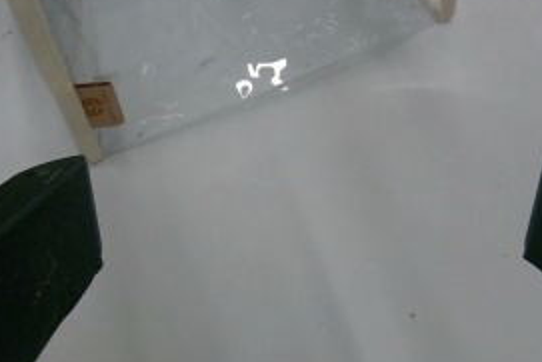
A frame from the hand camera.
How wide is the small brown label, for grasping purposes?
0.018m

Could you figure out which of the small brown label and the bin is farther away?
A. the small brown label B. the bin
B

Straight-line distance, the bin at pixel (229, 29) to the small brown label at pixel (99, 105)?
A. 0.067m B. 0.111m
B

